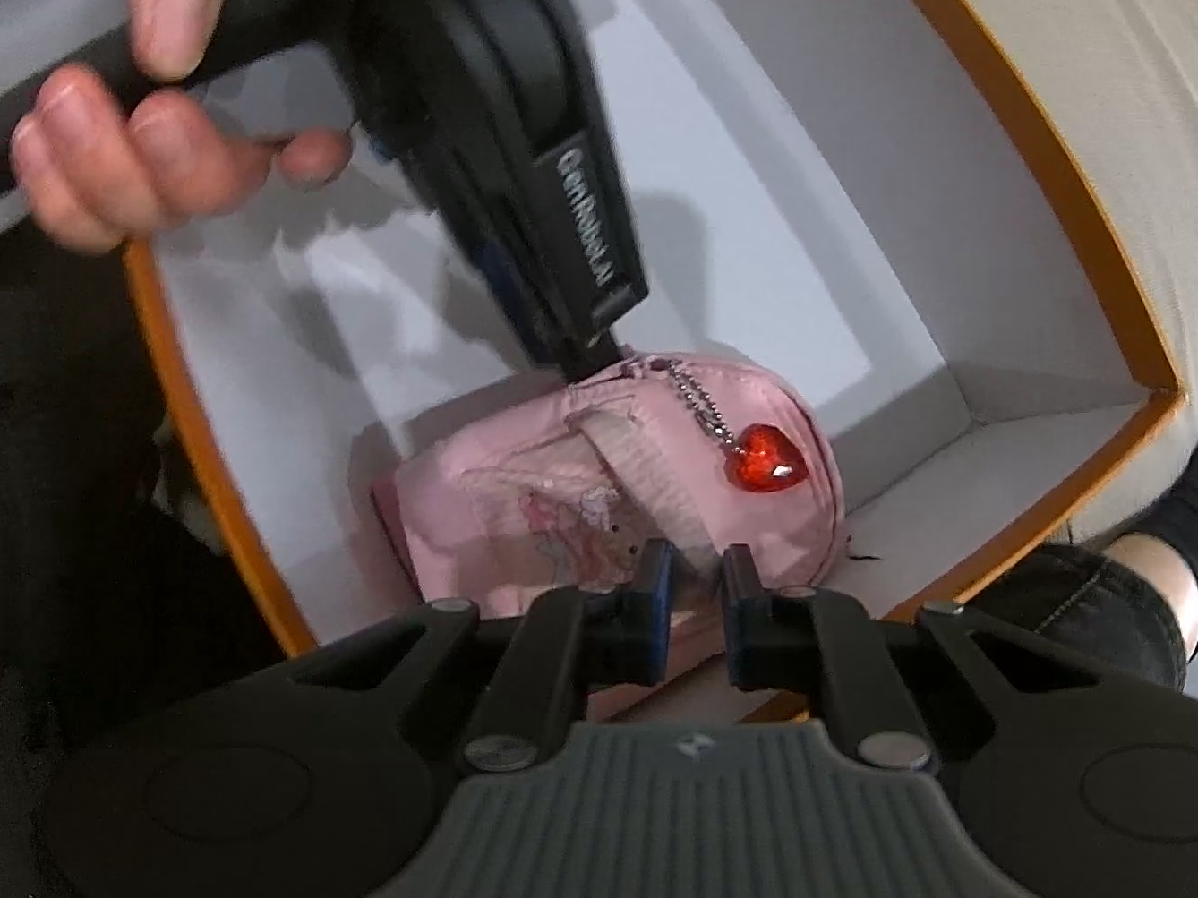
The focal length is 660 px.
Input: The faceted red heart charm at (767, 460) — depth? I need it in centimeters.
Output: Depth: 14.3 centimeters.
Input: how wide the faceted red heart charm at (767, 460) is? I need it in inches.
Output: 0.6 inches or so.
